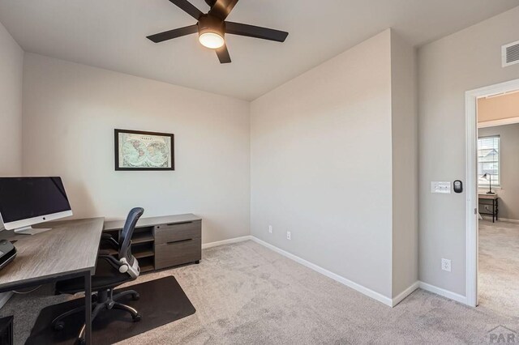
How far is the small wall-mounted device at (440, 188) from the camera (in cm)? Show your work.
Edge pixels: (430, 187), (451, 187)
Physical size ~ 21.6 cm
Size in pixels = 451 - 430 = 21 px
Focal length ~ 230 px
Depth = focal length * physical size / size in pixels = 230 * 21.6 / 21 = 236.6 cm
